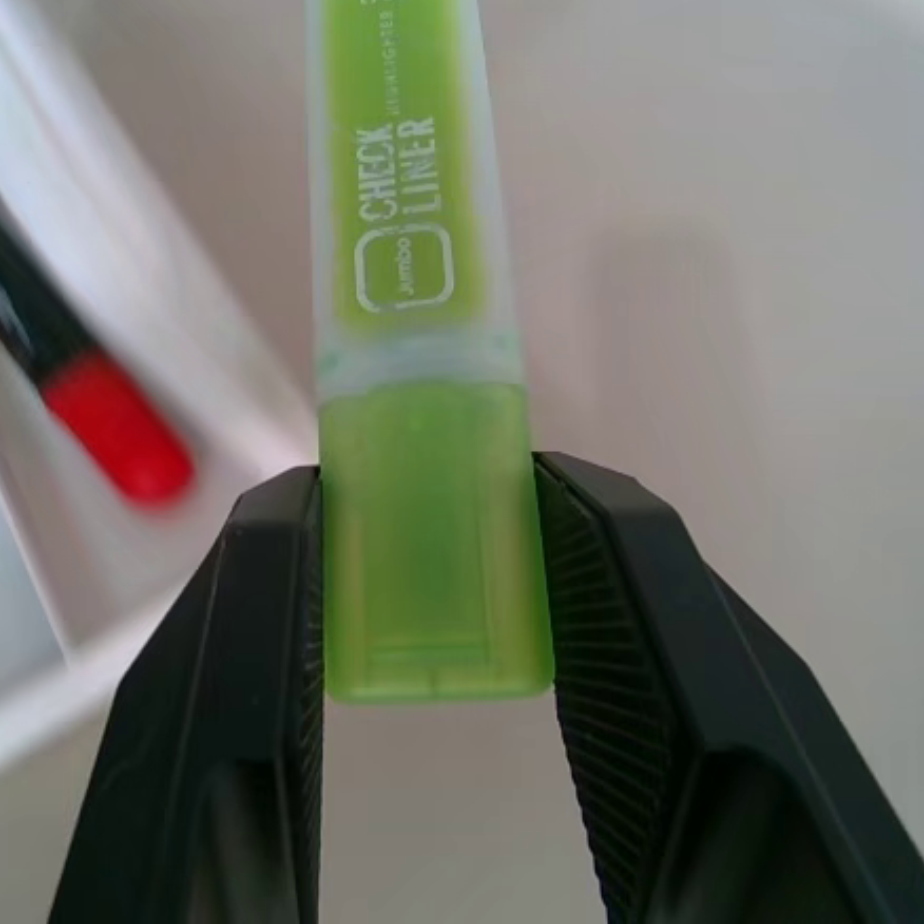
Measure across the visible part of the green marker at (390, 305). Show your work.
Real size ≈ 2.3 cm
Edges: (317, 309), (511, 301)
Size in pixels = √((511 − 317)² + (309 − 301)²) = 194 px
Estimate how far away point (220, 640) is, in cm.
6.5
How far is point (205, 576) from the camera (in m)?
0.071
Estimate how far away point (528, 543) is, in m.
0.088
